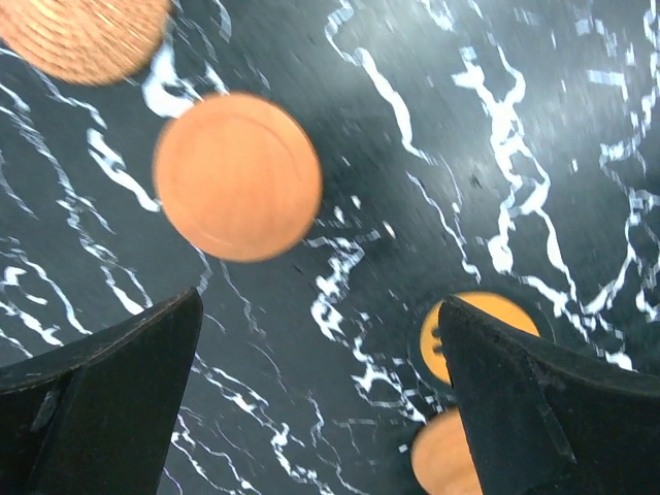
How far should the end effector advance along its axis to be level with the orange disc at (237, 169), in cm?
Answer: 8.7 centimeters from the fingertips.
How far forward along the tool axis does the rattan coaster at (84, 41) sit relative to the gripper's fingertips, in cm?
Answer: 12.1 centimeters forward.
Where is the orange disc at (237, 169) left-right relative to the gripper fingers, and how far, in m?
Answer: 0.043 meters left, more or less.
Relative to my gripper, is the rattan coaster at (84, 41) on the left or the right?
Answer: Hmm, left.
